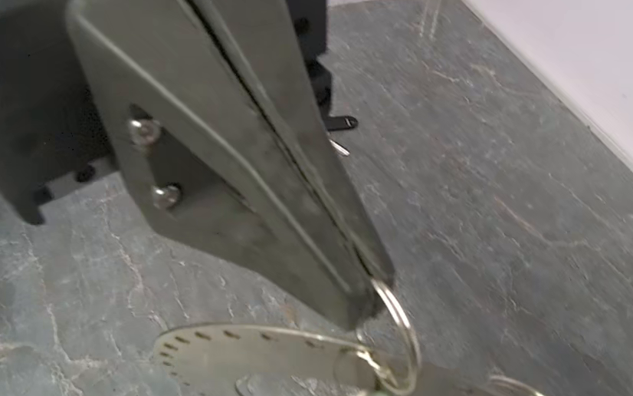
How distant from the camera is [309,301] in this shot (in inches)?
4.36

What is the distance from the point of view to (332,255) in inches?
3.87

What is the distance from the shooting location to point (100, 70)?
0.371 ft

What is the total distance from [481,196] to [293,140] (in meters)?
0.50

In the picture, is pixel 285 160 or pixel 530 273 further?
pixel 530 273

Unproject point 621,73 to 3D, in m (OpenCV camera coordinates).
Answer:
(0.391, -0.149, 0.633)

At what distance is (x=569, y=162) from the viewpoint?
2.005 feet

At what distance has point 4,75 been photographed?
111 millimetres

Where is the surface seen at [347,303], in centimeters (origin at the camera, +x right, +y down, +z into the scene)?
(0.6, 1.9, 9.9)

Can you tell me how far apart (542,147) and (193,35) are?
1.980 ft

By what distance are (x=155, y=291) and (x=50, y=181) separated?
350 millimetres

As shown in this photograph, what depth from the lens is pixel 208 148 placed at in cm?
10.6

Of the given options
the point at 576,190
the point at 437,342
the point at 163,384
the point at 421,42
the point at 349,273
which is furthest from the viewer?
the point at 421,42

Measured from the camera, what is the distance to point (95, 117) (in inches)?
5.31

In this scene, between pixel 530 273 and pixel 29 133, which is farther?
pixel 530 273

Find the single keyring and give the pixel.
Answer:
(243, 350)

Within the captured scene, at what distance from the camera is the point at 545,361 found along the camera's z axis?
1.465ft

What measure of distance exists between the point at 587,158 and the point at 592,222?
10.1 centimetres
